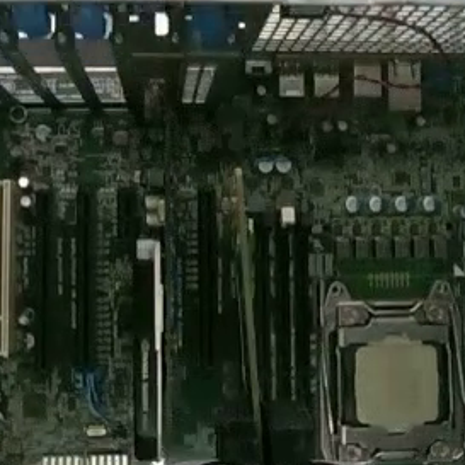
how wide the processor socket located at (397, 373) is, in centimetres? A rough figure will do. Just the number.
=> 7
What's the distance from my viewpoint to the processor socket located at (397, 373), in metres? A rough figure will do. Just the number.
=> 0.34
